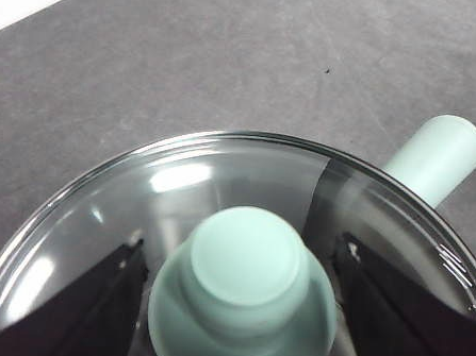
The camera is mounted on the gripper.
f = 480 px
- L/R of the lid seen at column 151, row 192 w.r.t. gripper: Left
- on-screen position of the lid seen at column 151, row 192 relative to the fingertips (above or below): Above
